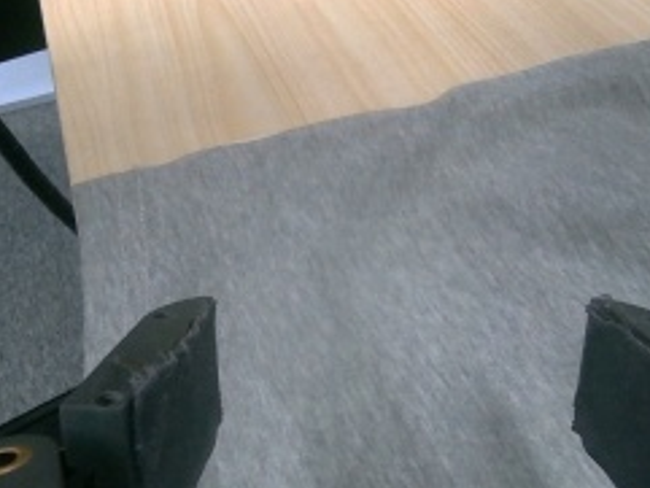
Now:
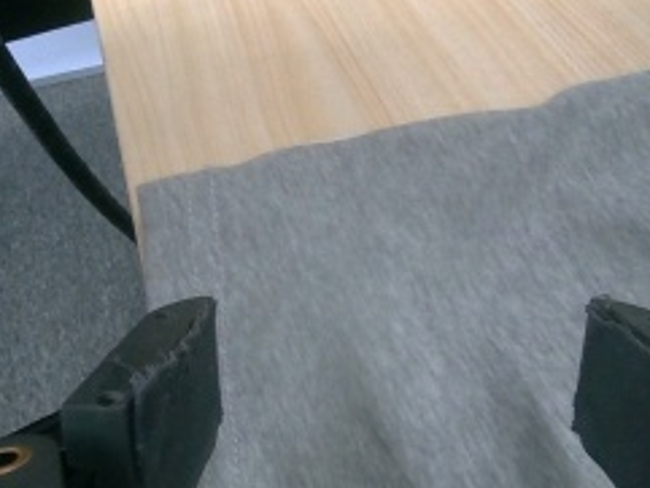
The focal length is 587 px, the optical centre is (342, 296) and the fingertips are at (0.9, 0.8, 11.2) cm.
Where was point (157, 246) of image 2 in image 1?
[91, 236]
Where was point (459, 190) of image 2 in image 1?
[353, 178]
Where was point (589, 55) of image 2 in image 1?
[482, 58]
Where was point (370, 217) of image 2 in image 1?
[277, 204]
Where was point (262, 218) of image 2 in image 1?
[184, 210]
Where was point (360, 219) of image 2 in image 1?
[269, 207]
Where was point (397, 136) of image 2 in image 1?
[303, 134]
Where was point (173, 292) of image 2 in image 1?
[105, 276]
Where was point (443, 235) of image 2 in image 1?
[338, 217]
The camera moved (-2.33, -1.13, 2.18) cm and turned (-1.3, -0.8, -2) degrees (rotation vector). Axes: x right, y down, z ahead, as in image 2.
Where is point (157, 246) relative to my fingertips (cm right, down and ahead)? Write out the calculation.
Match in image 1: (91, 236)
Lens distortion: small
Corrected for the turn = (91, 236) rotated by (1.3, 0.8, 2) degrees = (102, 214)
Parallax in x = 102 - 157 = -55 px
Pixels from centre = 102 - 342 = -240 px
Depth = (focal length × move right - pixels from centre × move ahead) / parallax = (587 × (-2.33) - (-240) × 2.18) / (-55) = (-1367.71 - (-523.2)) / (-55) = -844.51 / (-55) = 15.4 cm
Right of the camera = (x - centre x) × depth / focal length = (157 - 342) × 15.4 / 587 = -4.9 cm
Down from the camera = (y - centre y) × depth / focal length = (246 - 296) × 15.4 / 587 = -1.3 cm
From the fingertips = (right, down, depth) - fingertips = (-4.9, -1.3, 15.4) - (0.9, 0.8, 11.2) = (-5.8, -2.1, 4.2) cm
If I closed now, would that point be between the fingertips? no
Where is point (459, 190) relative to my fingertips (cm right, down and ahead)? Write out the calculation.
Match in image 1: (353, 178)
Lens distortion: small
Corrected for the turn = (353, 178) rotated by (1.3, 0.8, 2) degrees = (366, 165)
Parallax in x = 366 - 459 = -93 px
Pixels from centre = 366 - 342 = 24 px
Depth = (focal length × move right - pixels from centre × move ahead) / parallax = (587 × (-2.33) - 24 × 2.18) / (-93) = (-1367.71 - 52.32) / (-93) = -1420.03 / (-93) = 15.3 cm
Right of the camera = (x - centre x) × depth / focal length = (459 - 342) × 15.3 / 587 = 3.0 cm
Down from the camera = (y - centre y) × depth / focal length = (190 - 296) × 15.3 / 587 = -2.8 cm
From the fingertips = (right, down, depth) - fingertips = (3.0, -2.8, 15.3) - (0.9, 0.8, 11.2) = (2.1, -3.6, 4.1) cm
If I closed now, would that point be between the fingertips? no
